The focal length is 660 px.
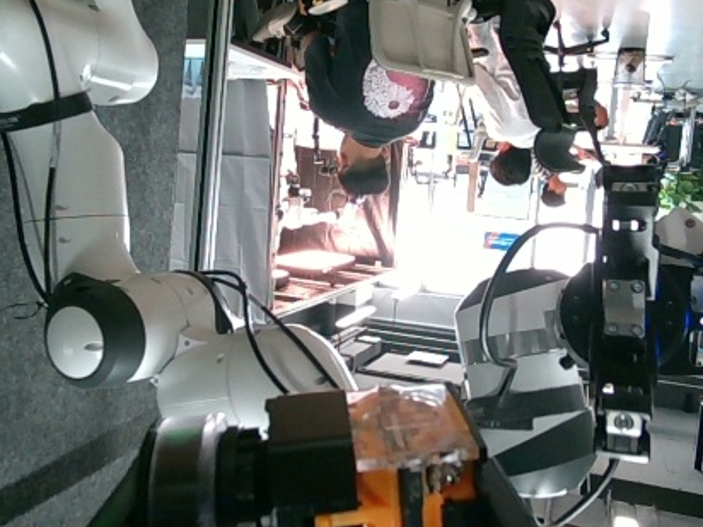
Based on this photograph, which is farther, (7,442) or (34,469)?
(34,469)

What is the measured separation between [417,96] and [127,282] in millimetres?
1929

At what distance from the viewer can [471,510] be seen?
0.128 metres

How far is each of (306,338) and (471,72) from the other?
6.932 feet

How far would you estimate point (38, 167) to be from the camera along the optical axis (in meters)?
0.636

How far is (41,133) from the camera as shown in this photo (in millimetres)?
635

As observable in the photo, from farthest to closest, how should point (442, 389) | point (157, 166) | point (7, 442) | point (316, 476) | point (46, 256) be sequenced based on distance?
1. point (157, 166)
2. point (7, 442)
3. point (46, 256)
4. point (442, 389)
5. point (316, 476)

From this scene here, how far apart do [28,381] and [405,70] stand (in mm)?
1571

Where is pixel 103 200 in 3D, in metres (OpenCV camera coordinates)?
(-0.248, -0.063, 0.662)

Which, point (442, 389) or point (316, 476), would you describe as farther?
point (442, 389)

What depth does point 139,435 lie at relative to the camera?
146.8 centimetres

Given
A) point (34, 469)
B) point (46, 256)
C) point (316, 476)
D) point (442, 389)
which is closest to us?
point (316, 476)

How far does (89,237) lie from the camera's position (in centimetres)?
64.5

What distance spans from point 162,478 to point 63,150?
59.1 cm

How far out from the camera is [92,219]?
25.54 inches

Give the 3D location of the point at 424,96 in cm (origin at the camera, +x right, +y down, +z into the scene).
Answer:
(27.2, -62.6, 244.2)

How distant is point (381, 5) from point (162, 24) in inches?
38.95

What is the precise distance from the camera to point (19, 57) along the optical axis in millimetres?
612

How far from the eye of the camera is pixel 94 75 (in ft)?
2.332

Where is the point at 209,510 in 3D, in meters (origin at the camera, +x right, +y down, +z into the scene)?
(-0.026, 0.045, 0.123)

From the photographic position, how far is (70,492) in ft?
4.167

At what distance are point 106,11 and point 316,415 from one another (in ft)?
2.364

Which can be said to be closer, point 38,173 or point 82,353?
point 82,353
